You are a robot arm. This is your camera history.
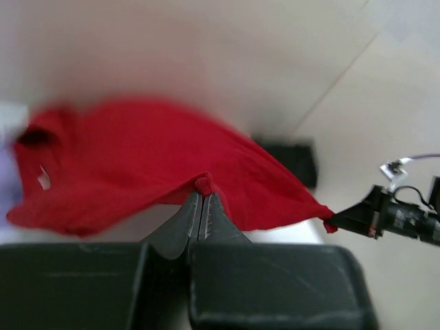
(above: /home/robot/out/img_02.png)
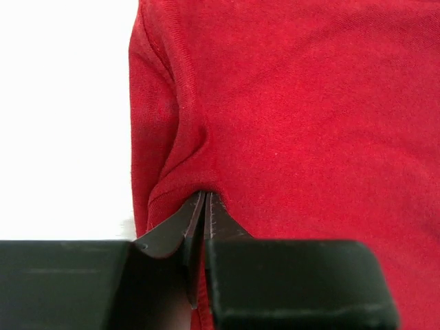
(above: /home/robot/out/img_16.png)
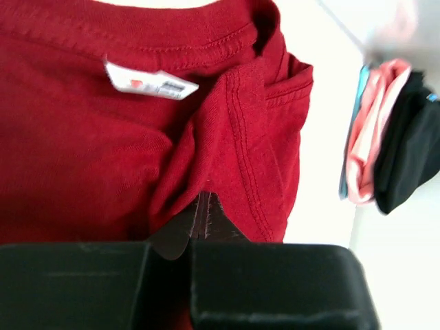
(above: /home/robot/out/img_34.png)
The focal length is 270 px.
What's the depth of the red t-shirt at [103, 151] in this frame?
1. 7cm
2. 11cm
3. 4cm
2.
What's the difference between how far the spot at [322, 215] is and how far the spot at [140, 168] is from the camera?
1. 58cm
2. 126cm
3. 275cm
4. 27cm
4.
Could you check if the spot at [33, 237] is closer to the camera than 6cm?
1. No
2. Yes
1.
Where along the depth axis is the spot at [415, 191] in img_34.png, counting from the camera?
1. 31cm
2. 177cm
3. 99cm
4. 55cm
4.
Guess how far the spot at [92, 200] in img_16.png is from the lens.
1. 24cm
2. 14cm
2.
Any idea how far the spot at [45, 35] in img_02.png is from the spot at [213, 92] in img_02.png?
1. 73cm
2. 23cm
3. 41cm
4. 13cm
3.
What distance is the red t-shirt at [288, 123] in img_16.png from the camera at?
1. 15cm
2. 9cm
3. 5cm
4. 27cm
1.
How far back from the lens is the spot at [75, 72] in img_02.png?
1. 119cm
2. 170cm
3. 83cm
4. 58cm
4.
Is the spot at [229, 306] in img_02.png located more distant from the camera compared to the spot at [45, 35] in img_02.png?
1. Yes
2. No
2.
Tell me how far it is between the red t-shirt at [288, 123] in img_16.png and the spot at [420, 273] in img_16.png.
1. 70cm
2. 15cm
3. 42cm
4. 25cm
2.
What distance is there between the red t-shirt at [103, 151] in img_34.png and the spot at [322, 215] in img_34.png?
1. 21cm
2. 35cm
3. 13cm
2.
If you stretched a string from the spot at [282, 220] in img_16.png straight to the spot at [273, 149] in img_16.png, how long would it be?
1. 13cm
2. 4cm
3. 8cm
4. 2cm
2.
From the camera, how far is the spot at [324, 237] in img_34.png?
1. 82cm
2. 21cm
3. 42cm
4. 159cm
3.
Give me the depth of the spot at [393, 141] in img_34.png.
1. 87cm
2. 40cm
2.
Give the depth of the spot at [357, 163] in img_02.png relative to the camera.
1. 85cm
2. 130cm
1.
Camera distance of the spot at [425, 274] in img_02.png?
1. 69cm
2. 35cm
1.
